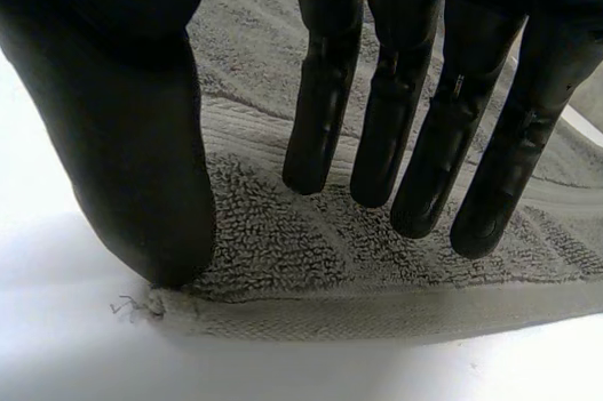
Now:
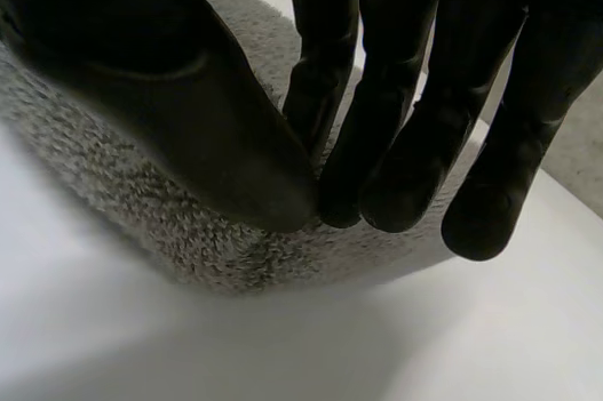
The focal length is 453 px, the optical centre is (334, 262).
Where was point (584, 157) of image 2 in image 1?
out of view
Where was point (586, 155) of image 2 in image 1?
out of view
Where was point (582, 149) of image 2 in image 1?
out of view
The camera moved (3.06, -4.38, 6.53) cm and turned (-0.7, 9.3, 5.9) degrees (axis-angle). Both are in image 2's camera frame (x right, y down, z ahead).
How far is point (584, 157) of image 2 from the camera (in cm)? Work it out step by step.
Match in image 1: out of view, so can't triangulate
Depth by eye ~ 56.4 cm
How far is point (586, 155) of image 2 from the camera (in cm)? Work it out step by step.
Match in image 1: out of view, so can't triangulate
Depth by eye ~ 56.2 cm
